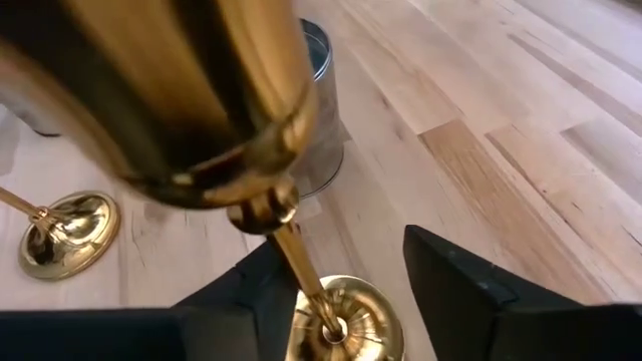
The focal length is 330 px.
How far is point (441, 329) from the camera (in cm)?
8.0
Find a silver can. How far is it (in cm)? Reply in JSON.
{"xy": [315, 170], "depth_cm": 21.2}
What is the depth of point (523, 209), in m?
0.21
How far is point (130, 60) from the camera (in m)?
0.04
